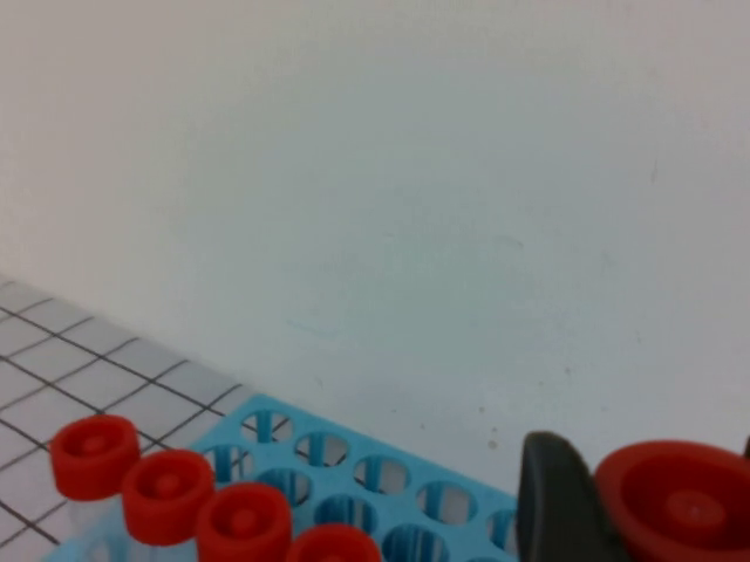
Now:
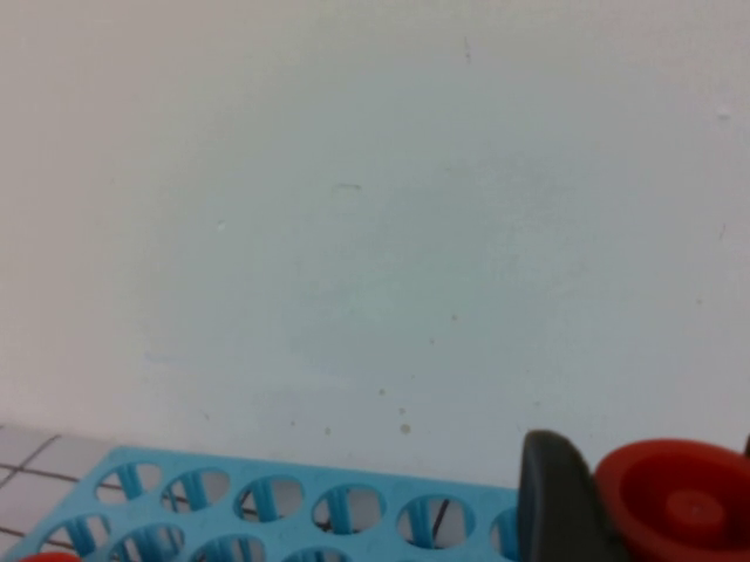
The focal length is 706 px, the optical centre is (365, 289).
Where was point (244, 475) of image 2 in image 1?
[362, 448]
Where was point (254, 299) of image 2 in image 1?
[398, 305]
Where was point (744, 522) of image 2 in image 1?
on the gripper
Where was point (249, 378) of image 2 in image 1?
[370, 365]
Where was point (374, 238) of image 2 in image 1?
[519, 288]
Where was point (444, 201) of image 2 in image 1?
[591, 278]
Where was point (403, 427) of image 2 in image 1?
[491, 443]
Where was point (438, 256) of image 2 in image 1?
[570, 319]
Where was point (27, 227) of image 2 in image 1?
[221, 192]
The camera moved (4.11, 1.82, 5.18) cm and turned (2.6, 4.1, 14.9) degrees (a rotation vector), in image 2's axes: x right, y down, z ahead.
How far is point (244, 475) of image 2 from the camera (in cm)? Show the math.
Same point in image 1: (362, 448)
Lens distortion: small
With the camera's turn undone = (362, 448) rotated by (-2.6, -4.1, -14.9) degrees = (357, 484)
Disparity in x = 357 - 244 = 113 px
Pixels from centre = 357 - 365 = -8 px
Depth = (focal length × move right - pixels from centre × move ahead) / disparity = (706 × 4.11 - (-8) × 5.18) / 113 = (2901.66 - (-41.44)) / 113 = 2943.1 / 113 = 26.0 cm
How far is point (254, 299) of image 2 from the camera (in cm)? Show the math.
Same point in image 1: (398, 305)
Lens distortion: small
With the camera's turn undone = (398, 305) rotated by (-2.6, -4.1, -14.9) degrees = (355, 334)
Disparity in x = 355 - 254 = 101 px
Pixels from centre = 355 - 365 = -10 px
Depth = (focal length × move right - pixels from centre × move ahead) / disparity = (706 × 4.11 - (-10) × 5.18) / 101 = (2901.66 - (-51.8)) / 101 = 2953.46 / 101 = 29.2 cm
